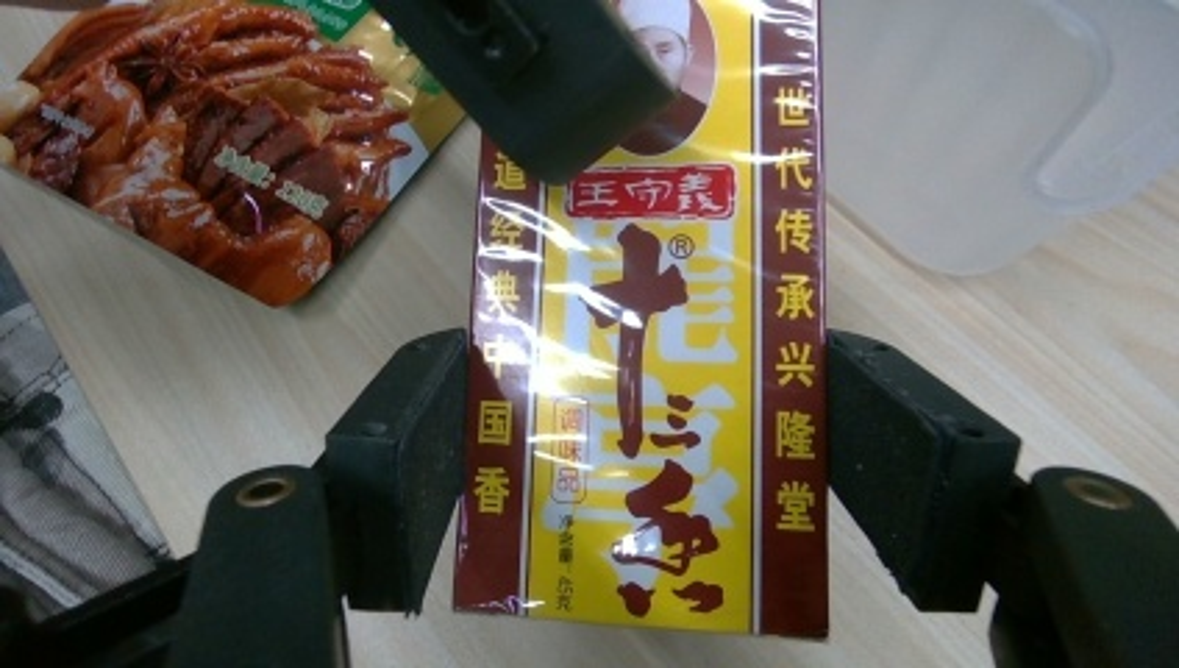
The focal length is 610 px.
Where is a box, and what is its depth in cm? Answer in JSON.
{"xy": [643, 505], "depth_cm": 8.1}
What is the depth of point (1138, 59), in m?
0.15
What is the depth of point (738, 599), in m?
0.08
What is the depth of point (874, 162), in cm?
16.5
